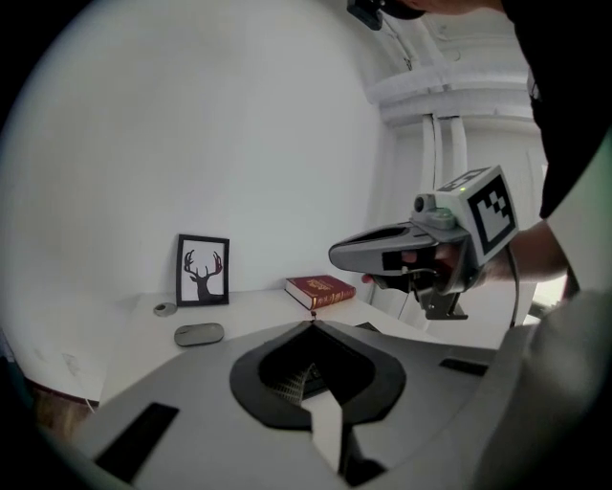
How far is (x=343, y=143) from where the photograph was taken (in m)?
0.63

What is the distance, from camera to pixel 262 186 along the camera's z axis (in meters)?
0.46

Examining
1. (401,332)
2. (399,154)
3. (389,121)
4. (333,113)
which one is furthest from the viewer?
(399,154)

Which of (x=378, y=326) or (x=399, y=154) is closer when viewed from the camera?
(x=378, y=326)

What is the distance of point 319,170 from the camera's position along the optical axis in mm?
584

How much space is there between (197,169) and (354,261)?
1.562 ft

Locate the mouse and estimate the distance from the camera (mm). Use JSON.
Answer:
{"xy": [198, 333], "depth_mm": 231}

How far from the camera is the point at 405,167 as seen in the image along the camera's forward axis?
0.91 metres

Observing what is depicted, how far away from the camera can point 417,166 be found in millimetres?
835

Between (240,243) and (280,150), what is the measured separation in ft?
1.18

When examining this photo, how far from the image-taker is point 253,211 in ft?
1.52

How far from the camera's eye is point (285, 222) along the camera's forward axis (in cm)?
54.2

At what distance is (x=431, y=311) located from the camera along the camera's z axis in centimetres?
12.4

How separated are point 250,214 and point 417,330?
2.333ft

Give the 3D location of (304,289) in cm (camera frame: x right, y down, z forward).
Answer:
(-0.9, 15.6, 50.2)

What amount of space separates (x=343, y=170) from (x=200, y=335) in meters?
0.82

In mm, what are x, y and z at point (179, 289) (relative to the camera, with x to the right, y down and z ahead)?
(-347, 119, 307)

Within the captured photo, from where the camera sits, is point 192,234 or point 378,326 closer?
point 192,234
